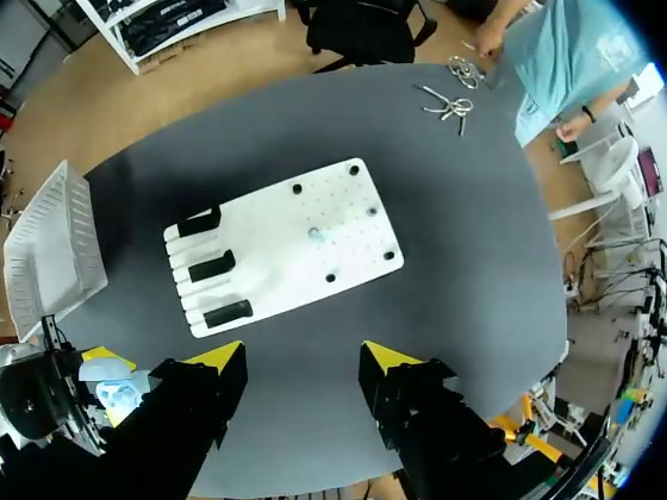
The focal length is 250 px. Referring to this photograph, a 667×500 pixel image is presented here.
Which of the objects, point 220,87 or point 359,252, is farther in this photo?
point 220,87

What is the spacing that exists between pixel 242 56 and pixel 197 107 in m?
0.460

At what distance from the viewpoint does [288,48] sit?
1185 mm

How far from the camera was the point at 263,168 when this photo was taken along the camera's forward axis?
0.328 m

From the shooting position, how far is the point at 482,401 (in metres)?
0.322

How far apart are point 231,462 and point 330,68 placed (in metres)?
1.534

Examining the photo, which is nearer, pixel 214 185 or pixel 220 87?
pixel 214 185

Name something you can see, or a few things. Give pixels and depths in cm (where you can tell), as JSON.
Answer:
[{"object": "case", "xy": [112, 389]}, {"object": "board", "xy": [284, 247], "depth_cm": 31.1}]

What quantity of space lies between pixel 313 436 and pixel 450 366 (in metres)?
0.228

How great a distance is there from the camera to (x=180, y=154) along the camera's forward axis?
31.9 cm

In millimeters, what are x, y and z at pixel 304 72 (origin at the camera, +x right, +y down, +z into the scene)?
(-142, -1024, 1177)

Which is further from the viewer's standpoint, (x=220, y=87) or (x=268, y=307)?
(x=220, y=87)

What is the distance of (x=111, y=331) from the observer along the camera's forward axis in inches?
10.82

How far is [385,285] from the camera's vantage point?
0.325 metres

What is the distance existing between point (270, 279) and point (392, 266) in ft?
0.510

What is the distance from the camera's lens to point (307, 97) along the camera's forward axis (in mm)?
347

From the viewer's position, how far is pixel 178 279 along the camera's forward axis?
0.291 m

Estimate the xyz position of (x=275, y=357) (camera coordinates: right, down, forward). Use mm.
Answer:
(-73, 141, 302)
